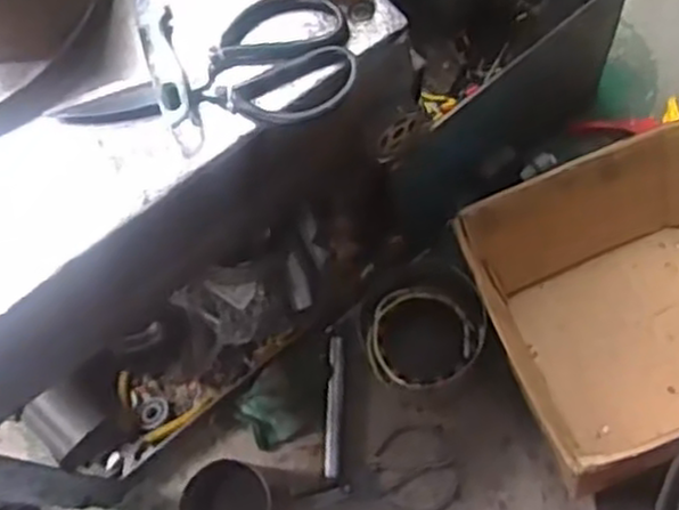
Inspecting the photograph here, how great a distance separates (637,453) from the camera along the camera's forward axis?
722 millimetres

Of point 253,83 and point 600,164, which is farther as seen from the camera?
point 600,164

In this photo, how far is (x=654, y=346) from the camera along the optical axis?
0.894 metres

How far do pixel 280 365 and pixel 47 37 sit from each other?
0.481 m

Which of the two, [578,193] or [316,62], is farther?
[578,193]

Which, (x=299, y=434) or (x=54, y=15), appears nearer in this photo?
(x=54, y=15)

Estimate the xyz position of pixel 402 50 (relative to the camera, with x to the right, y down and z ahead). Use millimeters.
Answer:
(48, -151, 599)

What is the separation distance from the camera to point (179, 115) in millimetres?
549

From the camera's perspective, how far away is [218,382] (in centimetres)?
95.8

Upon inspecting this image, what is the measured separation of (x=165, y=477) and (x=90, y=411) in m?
0.109

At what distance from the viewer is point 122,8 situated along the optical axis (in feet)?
2.004

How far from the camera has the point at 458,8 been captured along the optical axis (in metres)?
0.725

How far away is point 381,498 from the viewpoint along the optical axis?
910mm

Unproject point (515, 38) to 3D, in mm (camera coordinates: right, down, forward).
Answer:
(171, -209, 764)

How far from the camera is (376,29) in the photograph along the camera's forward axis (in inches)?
22.86

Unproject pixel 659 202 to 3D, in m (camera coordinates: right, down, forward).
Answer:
(0.368, -0.059, 0.901)

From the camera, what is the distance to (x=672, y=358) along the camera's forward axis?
0.884 metres

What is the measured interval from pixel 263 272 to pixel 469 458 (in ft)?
0.993

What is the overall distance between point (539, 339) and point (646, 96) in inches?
14.87

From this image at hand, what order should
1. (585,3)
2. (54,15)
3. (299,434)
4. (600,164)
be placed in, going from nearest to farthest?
(54,15) → (585,3) → (600,164) → (299,434)

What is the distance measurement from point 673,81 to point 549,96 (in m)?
0.243

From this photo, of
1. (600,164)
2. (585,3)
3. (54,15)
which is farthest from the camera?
(600,164)

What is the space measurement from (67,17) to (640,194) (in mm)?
617
